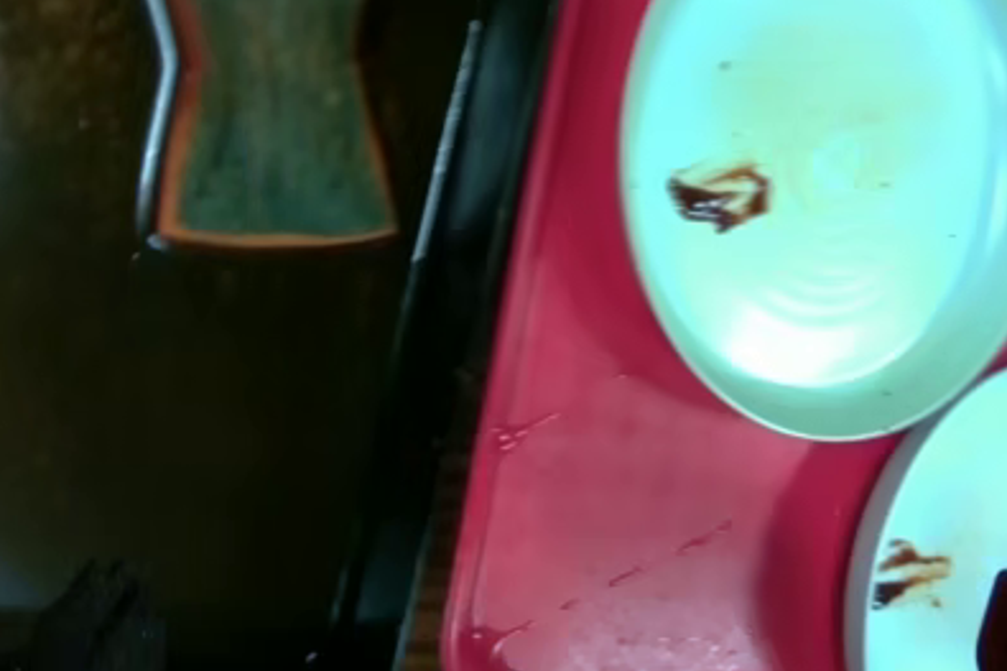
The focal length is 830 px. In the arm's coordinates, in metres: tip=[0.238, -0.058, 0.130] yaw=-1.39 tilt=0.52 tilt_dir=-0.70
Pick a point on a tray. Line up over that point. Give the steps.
Tray: at (595, 498)
Going straight down, the gripper lands at: (355, 384)
Gap right in the image ≈ 0.072 m
Gap up in the image ≈ -0.043 m
Image right, in the arm's axes = (cos(yaw), sin(yaw)) = (cos(-1.39), sin(-1.39)) = (0.180, -0.984)
Image up, in the arm's axes = (-sin(yaw), cos(yaw)) = (0.984, 0.180)
Move = gap right × image right + gap up × image up = 0.072 × (0.180, -0.984) + (-0.043) × (0.984, 0.180) = (-0.029, -0.079) m
Goal = tip + move = (0.238, -0.058) + (-0.029, -0.079) = (0.209, -0.137) m
Distance to move = √((-0.029)² + (-0.079)²) = 0.084 m
Lined up before moving (within 0.02 m)? 0.084 ≥ 0.02, so no
